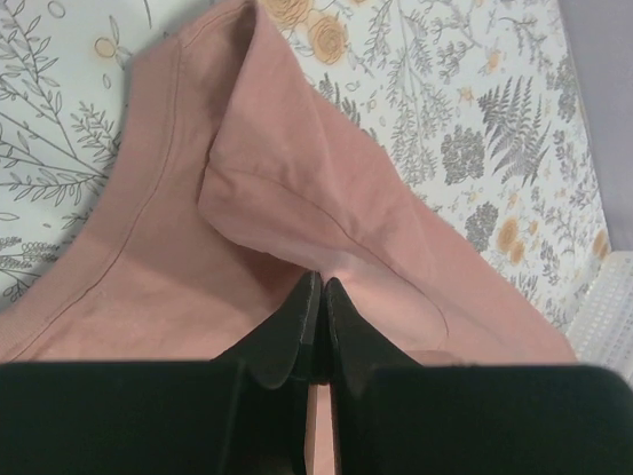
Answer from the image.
Guess how far the spot at pixel (x=131, y=86) is from the lens. 210 millimeters
Give the depth of the spot at pixel (x=50, y=117) relative to the camera. 196 millimeters
how far away is the spot at pixel (x=54, y=231) from the camera in this shot 211 millimeters
delta depth the spot at pixel (x=403, y=53) vs the spot at pixel (x=160, y=169)? 85 millimeters
